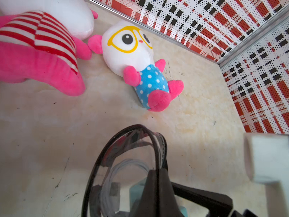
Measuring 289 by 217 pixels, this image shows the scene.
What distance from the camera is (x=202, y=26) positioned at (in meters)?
0.492

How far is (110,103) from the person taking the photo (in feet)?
0.849

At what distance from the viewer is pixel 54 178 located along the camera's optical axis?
18.2 cm

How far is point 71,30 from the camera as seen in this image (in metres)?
0.219

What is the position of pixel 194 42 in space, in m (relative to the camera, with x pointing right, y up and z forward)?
(0.238, 0.292, 0.553)

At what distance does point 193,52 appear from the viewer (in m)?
0.557

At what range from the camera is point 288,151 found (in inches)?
2.51

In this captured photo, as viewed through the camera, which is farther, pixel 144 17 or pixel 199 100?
pixel 144 17

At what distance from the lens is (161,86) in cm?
25.6

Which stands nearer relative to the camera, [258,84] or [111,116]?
[111,116]

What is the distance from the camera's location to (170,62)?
41.5 cm

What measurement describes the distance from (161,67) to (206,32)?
38.6cm

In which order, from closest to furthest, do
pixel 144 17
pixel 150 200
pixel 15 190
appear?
pixel 150 200
pixel 15 190
pixel 144 17

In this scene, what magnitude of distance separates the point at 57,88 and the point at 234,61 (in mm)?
770

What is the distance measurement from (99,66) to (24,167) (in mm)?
199

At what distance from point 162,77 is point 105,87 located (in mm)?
124

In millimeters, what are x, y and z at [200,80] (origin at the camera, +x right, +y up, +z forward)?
(226, 103, 463)
